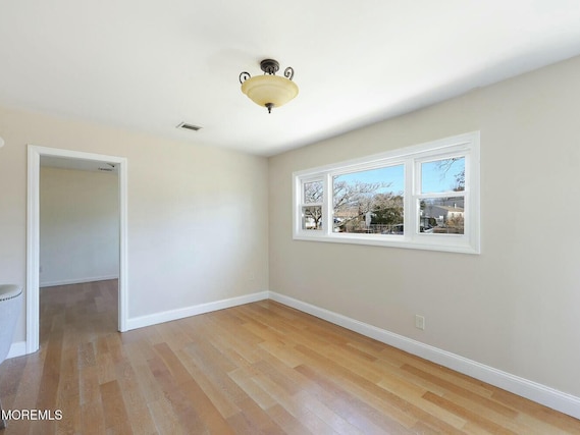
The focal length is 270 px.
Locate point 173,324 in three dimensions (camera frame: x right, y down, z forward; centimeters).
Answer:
(-151, 139, 345)

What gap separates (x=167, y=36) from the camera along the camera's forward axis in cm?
162

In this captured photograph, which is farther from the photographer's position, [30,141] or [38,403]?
[30,141]

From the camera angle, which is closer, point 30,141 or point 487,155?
point 487,155

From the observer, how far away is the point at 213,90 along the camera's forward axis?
90.0 inches

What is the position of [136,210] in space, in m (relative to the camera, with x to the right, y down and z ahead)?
(-1.95, -0.09, 3.36)

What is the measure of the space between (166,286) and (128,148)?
1.85 meters

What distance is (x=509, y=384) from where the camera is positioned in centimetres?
211

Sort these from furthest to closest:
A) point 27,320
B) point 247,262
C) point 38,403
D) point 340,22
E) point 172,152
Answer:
point 247,262 > point 172,152 > point 27,320 > point 38,403 > point 340,22

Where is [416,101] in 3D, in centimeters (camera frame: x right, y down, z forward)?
(117, -108, 251)

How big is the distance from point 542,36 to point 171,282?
4215 millimetres

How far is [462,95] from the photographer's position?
93.7 inches

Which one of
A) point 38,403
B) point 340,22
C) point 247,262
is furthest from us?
point 247,262

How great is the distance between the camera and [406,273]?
9.16ft

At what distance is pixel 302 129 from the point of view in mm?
3285

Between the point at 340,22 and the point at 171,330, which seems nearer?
the point at 340,22

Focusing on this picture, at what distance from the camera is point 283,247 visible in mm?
4362

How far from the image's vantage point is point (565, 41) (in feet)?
5.58

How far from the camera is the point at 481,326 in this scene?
7.46ft

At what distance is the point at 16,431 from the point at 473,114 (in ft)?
13.3

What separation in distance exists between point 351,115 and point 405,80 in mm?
741

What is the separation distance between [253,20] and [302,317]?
337cm

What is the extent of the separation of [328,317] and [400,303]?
3.50 feet
